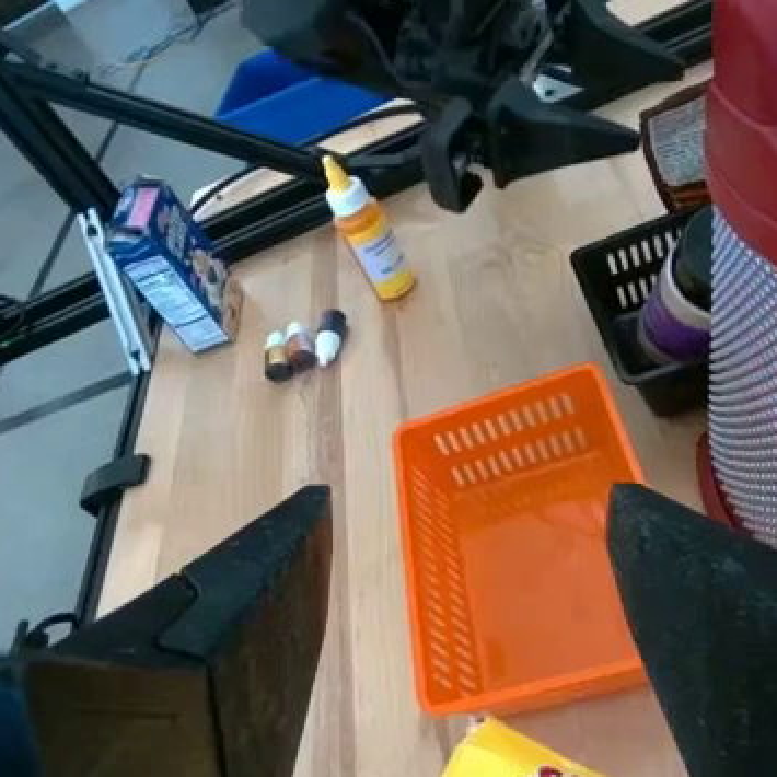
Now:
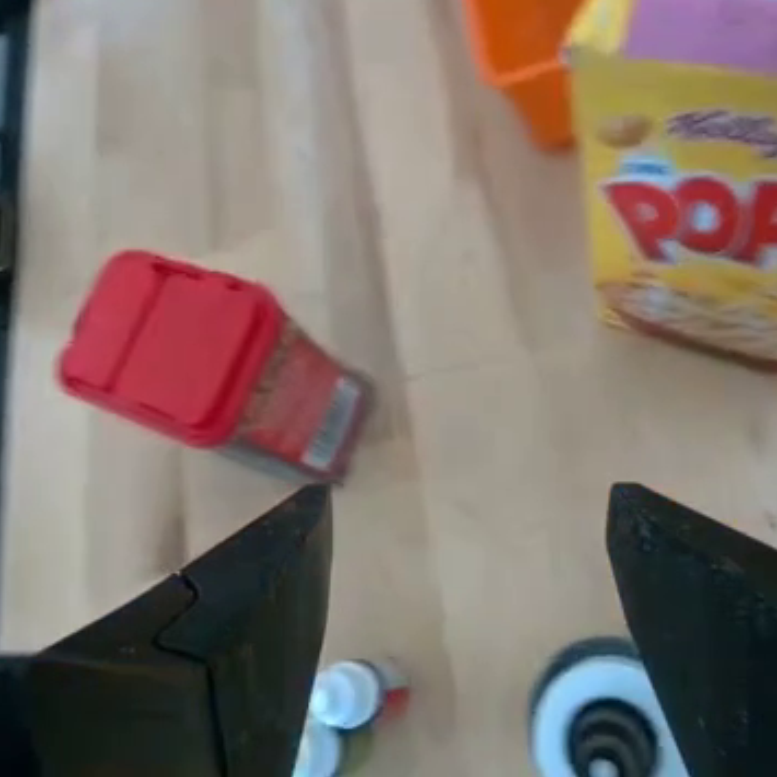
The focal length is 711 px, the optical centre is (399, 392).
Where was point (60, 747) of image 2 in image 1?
on the gripper
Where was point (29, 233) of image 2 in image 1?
hidden
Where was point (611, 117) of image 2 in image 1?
out of view
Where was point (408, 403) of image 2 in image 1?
out of view
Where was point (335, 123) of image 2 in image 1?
[330, 658]
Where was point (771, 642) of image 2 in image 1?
on the gripper
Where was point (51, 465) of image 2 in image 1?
out of view
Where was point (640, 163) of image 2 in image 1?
out of view
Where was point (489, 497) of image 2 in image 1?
out of view
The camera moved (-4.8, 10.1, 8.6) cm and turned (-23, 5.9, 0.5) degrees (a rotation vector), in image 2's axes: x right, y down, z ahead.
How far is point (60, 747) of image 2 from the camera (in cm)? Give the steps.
Match in image 1: it moves with the camera, so can't triangulate
Estimated depth ≈ 3.8 cm
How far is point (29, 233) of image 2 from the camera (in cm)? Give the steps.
Match in image 1: hidden, so can't triangulate
Estimated depth ≈ 34.8 cm
